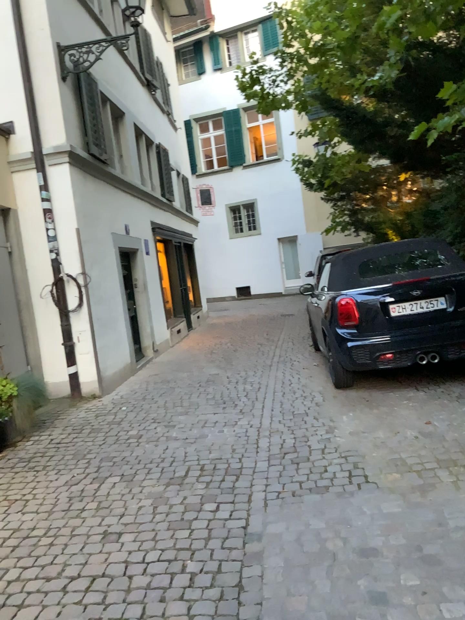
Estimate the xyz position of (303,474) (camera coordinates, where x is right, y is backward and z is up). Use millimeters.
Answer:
(457, -3320, -1099)

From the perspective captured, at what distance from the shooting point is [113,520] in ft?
9.75

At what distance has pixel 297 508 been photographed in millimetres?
2869

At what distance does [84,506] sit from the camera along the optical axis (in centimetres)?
320

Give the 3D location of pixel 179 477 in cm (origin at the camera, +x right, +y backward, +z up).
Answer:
(-35, -350, -117)

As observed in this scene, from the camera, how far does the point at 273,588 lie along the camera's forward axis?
2205mm

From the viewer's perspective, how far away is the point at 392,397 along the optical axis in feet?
15.3

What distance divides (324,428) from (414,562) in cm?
190

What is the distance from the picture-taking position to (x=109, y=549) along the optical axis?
2.66m

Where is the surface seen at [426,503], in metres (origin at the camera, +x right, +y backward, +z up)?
(1.03, -2.73, -1.06)

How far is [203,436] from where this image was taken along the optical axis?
4.33m

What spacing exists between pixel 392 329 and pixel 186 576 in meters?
3.27

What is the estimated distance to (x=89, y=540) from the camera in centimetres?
278

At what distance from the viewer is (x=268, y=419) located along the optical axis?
459 centimetres

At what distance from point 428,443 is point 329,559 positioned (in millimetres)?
1498
